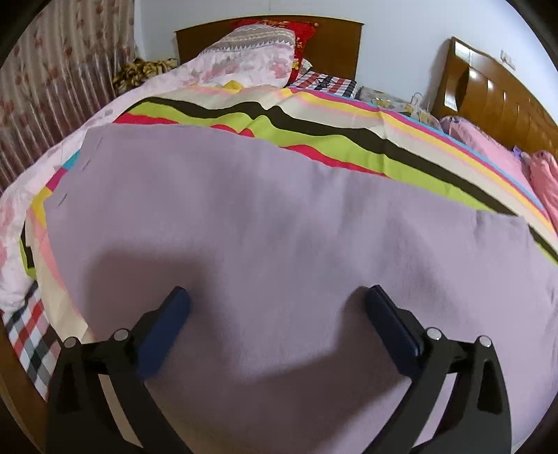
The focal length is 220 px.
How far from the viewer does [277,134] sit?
220mm

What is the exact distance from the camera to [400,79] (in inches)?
39.95

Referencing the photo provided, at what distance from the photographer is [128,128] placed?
16.5cm

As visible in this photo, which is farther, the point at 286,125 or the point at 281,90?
the point at 281,90

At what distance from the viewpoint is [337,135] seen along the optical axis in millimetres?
232

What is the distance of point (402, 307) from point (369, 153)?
0.589 ft

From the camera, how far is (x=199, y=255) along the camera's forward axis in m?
0.11

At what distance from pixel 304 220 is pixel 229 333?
75 mm

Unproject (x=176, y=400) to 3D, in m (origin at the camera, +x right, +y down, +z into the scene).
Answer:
(-0.048, 0.082, 0.072)

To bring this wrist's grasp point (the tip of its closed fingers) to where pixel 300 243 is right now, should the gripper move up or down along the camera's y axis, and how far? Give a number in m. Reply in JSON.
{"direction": "up", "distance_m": 0.028}

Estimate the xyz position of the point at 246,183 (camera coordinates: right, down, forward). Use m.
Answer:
(-0.021, -0.032, 0.143)

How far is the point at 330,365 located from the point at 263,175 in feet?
0.40

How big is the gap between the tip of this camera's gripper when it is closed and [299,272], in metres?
0.03

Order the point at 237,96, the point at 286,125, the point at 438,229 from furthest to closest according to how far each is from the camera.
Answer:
the point at 237,96 > the point at 286,125 > the point at 438,229

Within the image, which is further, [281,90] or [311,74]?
[311,74]

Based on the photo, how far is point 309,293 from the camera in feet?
0.34

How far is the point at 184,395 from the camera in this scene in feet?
0.24

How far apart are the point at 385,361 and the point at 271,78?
1010mm

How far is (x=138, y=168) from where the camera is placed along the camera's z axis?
146 mm

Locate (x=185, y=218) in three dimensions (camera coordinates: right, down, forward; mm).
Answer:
(-57, -8, 126)

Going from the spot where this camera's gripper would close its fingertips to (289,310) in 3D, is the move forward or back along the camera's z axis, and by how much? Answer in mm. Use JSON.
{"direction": "back", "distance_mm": 31}

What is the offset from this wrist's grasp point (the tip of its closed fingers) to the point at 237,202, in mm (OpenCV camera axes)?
(-25, -53, 4)

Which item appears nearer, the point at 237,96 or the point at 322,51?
the point at 237,96

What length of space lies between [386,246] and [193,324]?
0.386 ft

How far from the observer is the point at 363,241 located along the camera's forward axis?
12.1cm

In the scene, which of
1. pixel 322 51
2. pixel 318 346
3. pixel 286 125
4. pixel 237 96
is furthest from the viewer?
pixel 322 51

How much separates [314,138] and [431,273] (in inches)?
7.16
